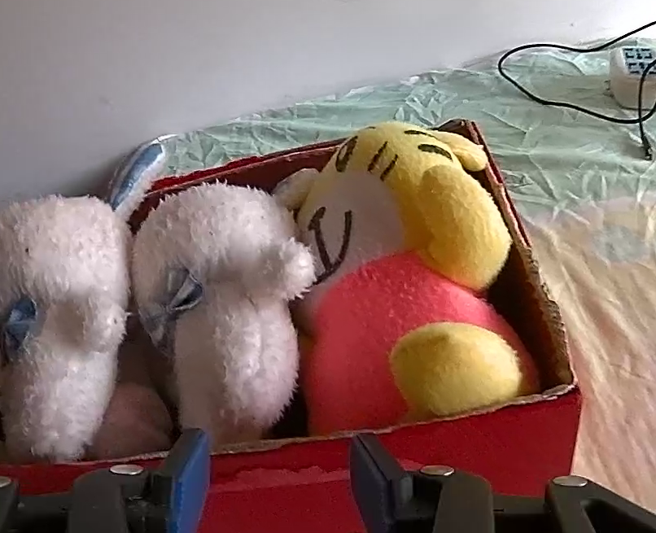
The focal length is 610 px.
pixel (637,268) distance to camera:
0.37m
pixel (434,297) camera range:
0.22m
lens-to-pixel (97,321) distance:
0.20m
